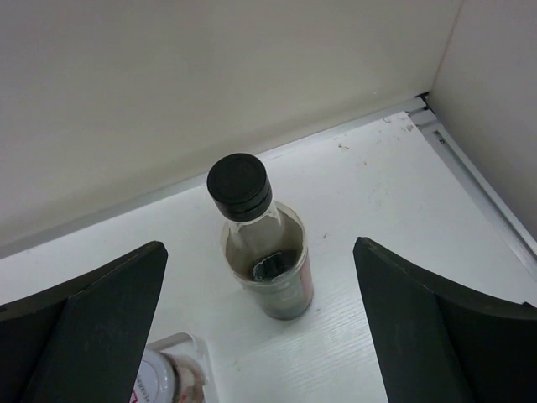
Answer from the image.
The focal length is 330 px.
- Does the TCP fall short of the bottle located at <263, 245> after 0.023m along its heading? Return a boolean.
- True
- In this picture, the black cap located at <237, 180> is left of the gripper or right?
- For the black cap located at <237, 180>, it's left.
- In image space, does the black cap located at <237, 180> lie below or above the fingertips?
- In the picture, the black cap located at <237, 180> is above the fingertips.
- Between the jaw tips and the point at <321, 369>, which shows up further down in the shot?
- In the shot, the point at <321, 369> appears further down.
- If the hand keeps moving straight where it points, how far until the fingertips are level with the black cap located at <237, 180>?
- 3.5cm ahead.
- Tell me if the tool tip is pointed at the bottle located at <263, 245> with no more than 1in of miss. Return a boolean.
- False
